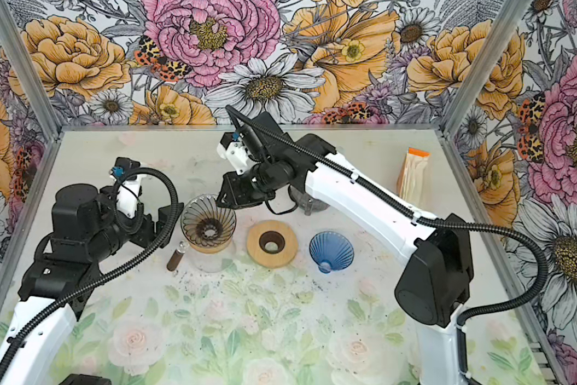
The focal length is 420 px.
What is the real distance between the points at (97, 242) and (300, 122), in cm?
82.2
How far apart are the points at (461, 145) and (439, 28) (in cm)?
38.4
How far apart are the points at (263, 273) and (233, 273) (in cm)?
7.0
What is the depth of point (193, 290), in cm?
91.8
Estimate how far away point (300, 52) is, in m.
1.082
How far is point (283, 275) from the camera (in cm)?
94.4
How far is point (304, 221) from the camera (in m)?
1.015
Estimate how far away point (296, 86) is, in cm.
117.4
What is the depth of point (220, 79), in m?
1.150
